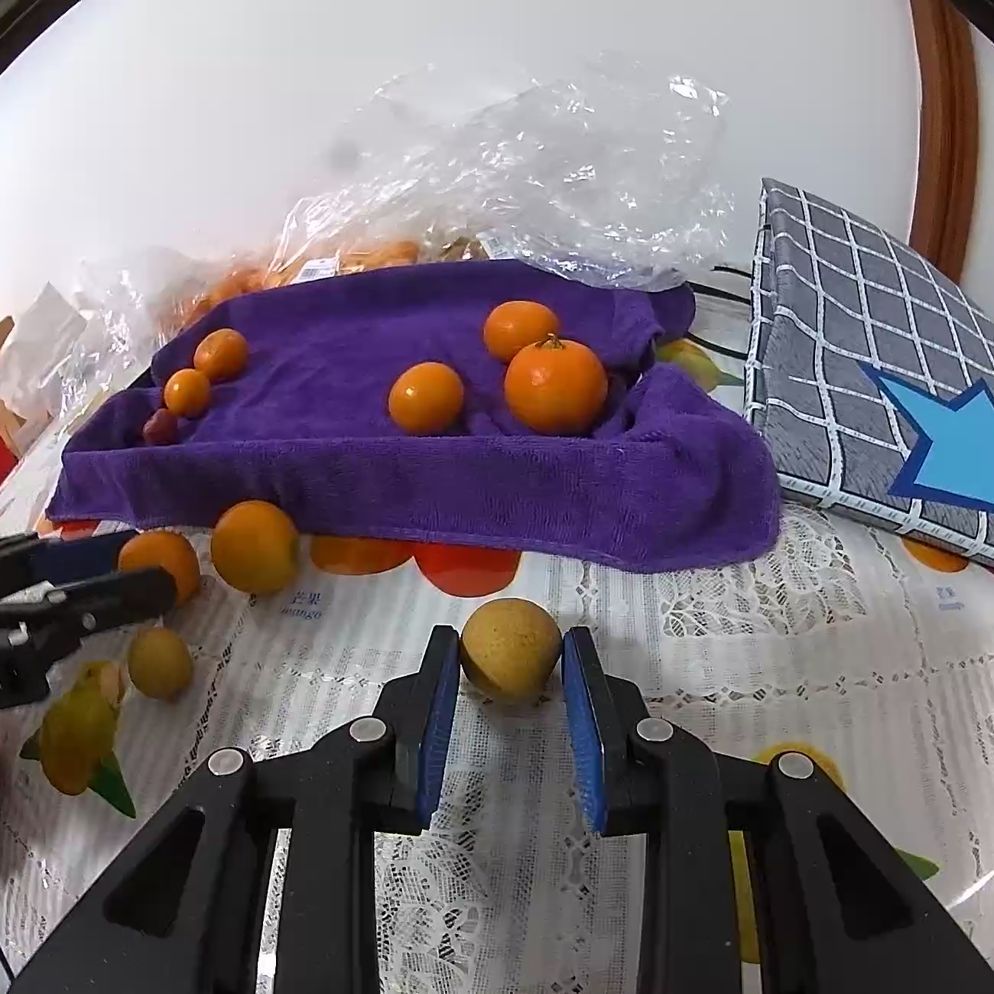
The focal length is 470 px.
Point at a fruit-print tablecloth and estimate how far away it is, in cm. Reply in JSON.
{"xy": [808, 689], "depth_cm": 11.6}
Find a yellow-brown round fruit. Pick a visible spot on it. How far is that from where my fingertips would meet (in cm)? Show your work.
Where the fingertips would meet: at (514, 651), depth ≈ 12.9 cm
Yellow-brown round fruit: at (511, 648), depth ≈ 10.8 cm
Forward = object depth − fingertip depth = 10.8 − 12.9 = -2.1 cm
Right of the fingertips ≈ -0.1 cm
Down from the fingertips ≈ -0.7 cm
Total distance = √(forward² + right² + down²) = √((-2.1)² + (-0.1)² + (-0.7)²) = 2.2 cm
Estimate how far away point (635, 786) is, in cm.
6.6
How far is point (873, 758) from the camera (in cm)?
9.6
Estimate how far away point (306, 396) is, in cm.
24.3
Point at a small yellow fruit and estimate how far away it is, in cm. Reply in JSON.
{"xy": [160, 662], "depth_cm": 12.1}
